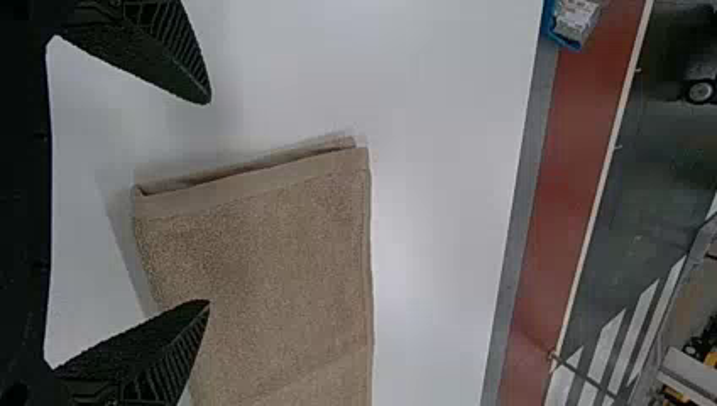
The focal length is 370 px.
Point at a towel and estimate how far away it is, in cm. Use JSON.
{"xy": [252, 232], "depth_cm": 27.7}
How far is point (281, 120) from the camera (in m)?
0.272
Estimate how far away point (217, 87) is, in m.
0.243
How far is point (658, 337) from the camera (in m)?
5.708
